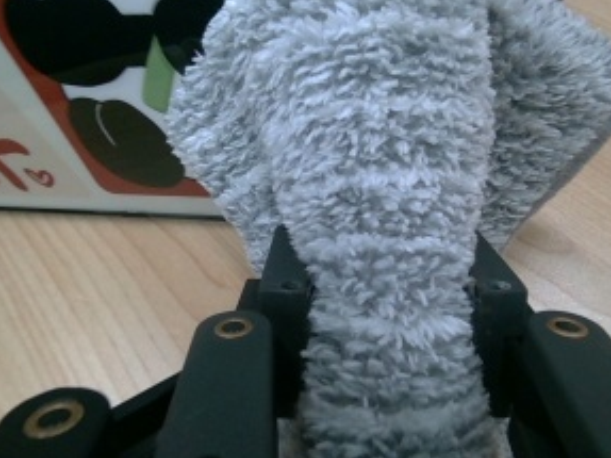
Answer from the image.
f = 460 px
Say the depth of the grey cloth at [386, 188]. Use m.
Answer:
0.078 m.
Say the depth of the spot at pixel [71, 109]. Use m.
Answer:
0.159 m.
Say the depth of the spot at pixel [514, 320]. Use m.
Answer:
0.076 m.
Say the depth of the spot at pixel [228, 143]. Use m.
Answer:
0.099 m.
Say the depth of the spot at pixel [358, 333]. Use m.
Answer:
0.077 m.
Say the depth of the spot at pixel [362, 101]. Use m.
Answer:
0.078 m.
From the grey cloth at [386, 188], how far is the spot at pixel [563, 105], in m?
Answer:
0.042 m.
